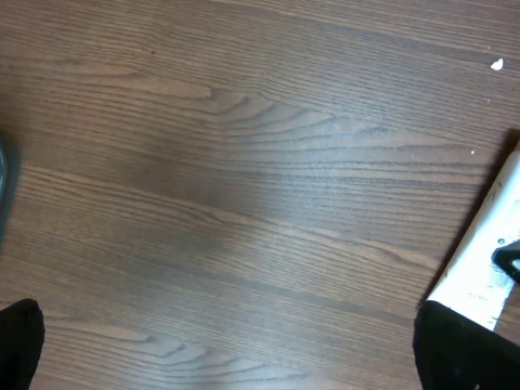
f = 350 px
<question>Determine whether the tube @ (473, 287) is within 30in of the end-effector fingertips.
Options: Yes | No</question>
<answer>Yes</answer>
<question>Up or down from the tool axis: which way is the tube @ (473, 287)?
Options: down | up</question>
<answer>down</answer>
